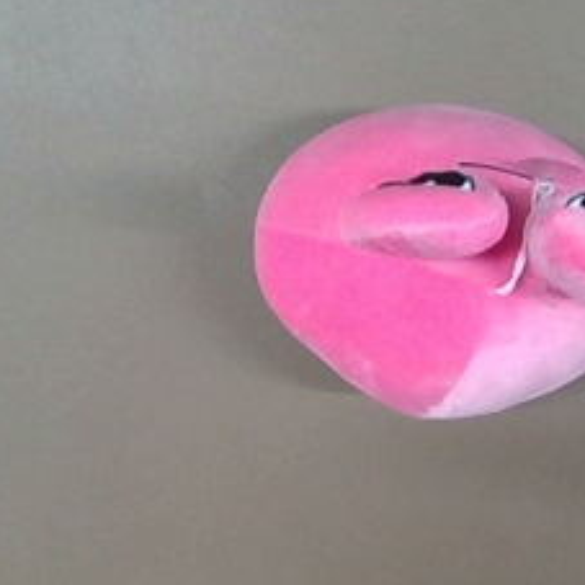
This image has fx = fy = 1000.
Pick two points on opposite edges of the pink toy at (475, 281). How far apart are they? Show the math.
Real size ≈ 16.2 cm
Edge pixels: (326, 133), (574, 380)
Size in the image = √((574 − 326)² + (380 − 133)²) = 350 px
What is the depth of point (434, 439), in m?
0.572
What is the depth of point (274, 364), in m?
0.565
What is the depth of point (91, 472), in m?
0.589
